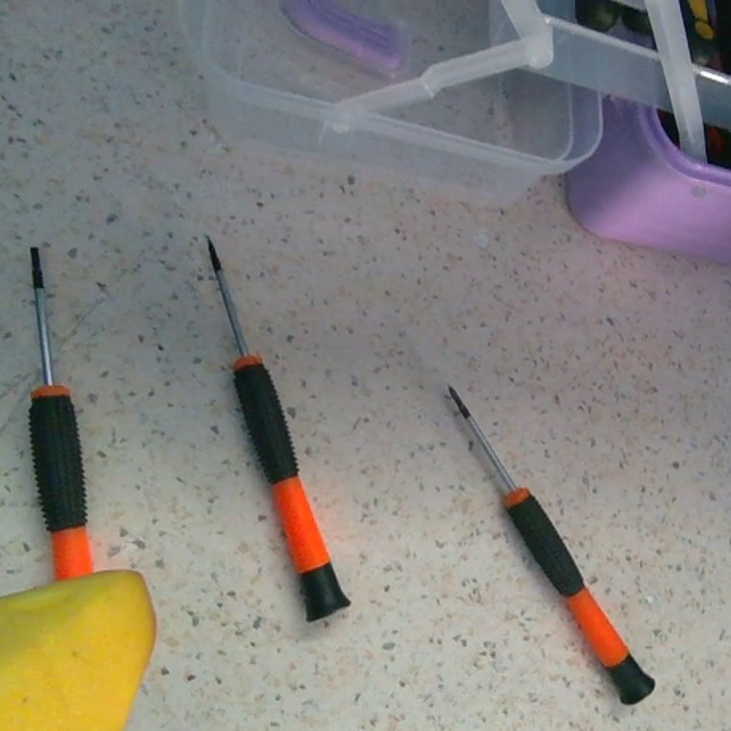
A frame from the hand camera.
Operator: The arm must reach the slim screwdriver @ 53,413, starting from the orange-and-black screwdriver @ 531,518; which direction across the image is that, left or right?
Robot: left
Operator: If the robot was trying to centre the slim screwdriver @ 53,413, did its aim overshoot to the right?
Robot: yes
